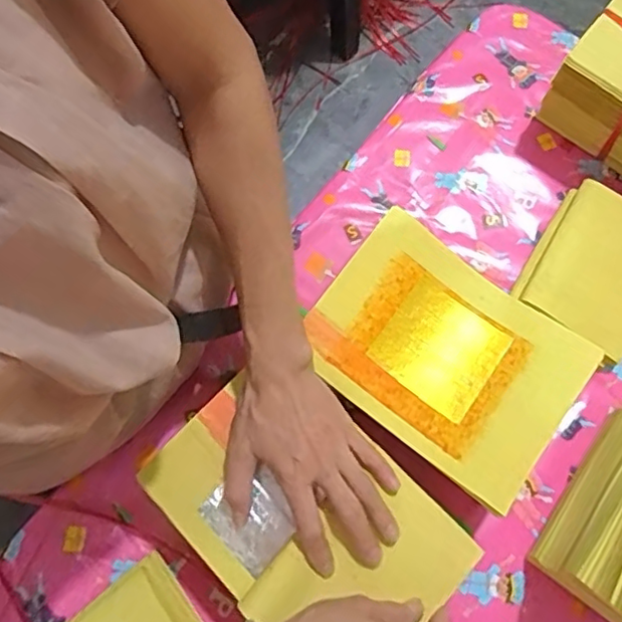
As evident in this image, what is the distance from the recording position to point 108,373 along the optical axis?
35.0cm

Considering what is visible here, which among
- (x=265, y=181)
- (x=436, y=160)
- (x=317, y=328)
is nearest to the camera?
(x=265, y=181)

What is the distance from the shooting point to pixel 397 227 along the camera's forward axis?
21.58 inches

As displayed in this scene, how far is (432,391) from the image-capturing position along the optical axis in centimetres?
54.1

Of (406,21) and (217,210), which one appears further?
(406,21)

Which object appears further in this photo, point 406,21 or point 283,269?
point 406,21

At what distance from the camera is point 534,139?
2.200 feet

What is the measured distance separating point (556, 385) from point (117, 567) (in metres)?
0.422

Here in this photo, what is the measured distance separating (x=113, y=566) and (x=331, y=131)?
1167mm

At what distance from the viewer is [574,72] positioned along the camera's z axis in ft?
1.839

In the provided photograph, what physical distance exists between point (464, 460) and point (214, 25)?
38.3cm

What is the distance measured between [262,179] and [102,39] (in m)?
0.147

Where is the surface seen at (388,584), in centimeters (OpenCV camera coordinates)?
(6.1, 20.4, 50.2)

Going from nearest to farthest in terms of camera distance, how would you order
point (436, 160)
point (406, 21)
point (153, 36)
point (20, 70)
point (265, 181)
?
point (20, 70) → point (153, 36) → point (265, 181) → point (436, 160) → point (406, 21)

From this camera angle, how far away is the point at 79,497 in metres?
0.616

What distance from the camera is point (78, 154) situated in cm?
26.1

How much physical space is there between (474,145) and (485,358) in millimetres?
269

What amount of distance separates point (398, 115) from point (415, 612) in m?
0.495

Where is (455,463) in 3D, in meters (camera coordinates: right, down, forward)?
(0.120, 0.122, 0.519)

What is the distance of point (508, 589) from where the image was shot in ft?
1.913

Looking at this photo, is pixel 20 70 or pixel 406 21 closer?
pixel 20 70

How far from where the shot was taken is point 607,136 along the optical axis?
61.3 centimetres

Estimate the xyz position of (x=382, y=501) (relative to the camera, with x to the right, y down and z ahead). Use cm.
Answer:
(5.8, 14.5, 50.4)
